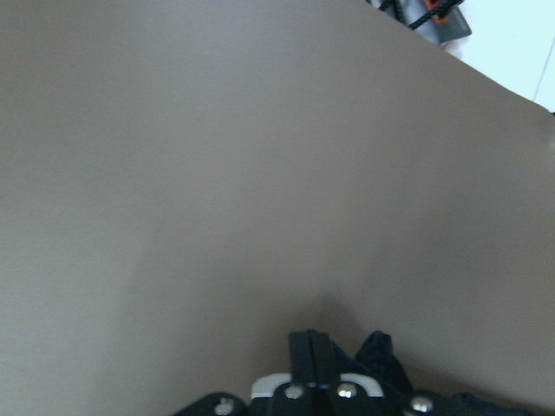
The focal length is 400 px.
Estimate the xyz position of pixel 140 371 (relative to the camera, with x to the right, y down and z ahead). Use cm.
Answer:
(-6.6, 7.8, 19.5)

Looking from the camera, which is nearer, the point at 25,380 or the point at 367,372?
the point at 367,372

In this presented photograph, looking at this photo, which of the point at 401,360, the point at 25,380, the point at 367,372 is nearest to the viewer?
the point at 367,372

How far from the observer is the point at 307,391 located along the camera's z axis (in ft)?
0.364

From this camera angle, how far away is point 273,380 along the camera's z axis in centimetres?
11.7

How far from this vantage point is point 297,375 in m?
0.121

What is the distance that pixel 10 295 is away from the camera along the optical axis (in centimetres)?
19.0

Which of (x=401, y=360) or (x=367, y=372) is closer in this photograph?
(x=367, y=372)

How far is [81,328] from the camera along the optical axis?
193mm

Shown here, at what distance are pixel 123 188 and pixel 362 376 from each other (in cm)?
16.1

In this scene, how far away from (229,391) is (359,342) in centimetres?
7.7

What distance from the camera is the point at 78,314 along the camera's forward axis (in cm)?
19.4

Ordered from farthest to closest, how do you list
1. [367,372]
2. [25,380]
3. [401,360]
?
[401,360], [25,380], [367,372]

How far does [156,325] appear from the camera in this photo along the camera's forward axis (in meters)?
0.204

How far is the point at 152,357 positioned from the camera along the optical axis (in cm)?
19.8

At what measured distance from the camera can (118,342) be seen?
196 millimetres

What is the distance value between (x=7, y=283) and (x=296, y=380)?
0.154 metres

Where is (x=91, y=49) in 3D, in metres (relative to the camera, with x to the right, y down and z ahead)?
(-0.108, -0.093, 0.234)

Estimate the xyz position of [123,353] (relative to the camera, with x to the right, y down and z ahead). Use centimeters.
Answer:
(-7.5, 6.9, 19.5)

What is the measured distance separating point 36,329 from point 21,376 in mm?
21

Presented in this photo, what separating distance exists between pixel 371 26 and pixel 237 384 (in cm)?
23.9
